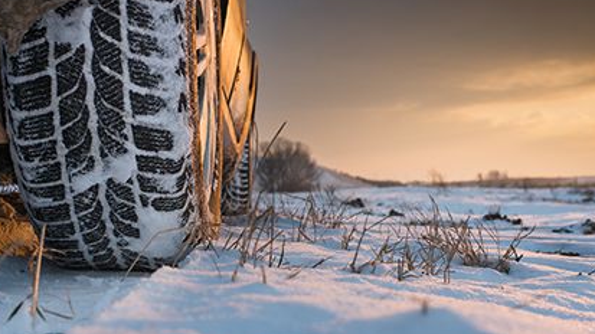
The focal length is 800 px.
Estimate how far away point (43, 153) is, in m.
2.249
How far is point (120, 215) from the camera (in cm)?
229.4
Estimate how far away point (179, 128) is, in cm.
227.9
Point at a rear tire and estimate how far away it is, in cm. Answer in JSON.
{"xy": [239, 184], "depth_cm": 456.2}
